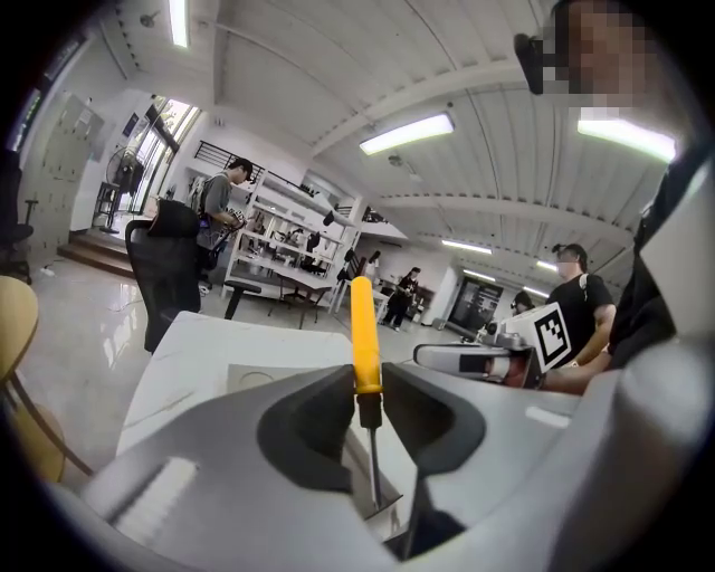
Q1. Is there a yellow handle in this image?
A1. yes

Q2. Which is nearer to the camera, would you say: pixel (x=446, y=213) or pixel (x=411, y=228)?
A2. pixel (x=446, y=213)

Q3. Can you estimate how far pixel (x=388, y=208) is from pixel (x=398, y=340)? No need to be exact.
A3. 3.2 m

